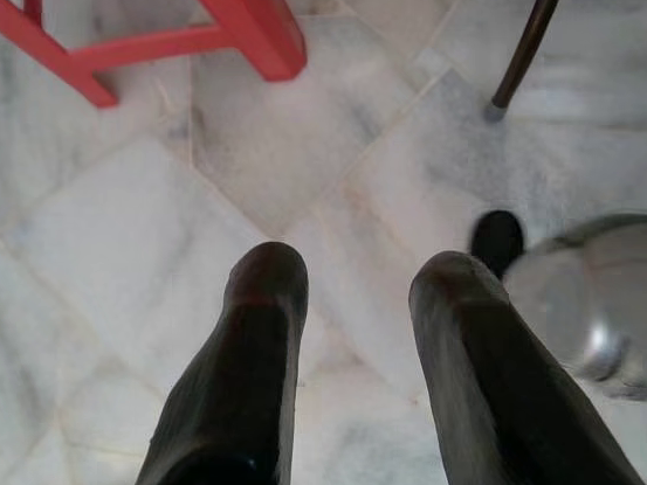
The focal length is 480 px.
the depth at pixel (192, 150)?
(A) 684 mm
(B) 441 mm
A
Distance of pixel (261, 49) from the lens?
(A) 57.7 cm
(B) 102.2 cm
A
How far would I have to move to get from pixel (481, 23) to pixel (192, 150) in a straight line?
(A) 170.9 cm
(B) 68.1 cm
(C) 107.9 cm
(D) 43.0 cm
D
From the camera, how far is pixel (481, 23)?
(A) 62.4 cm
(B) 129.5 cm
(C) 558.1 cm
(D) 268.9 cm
A
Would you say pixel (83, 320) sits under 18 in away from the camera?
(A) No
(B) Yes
A
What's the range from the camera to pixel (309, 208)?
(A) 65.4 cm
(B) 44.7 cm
A
